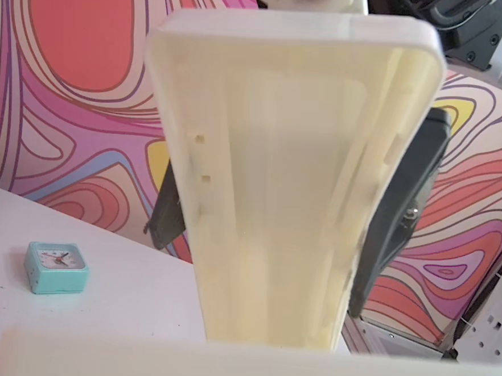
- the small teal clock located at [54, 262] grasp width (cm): 7.1
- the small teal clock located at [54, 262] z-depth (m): 0.464
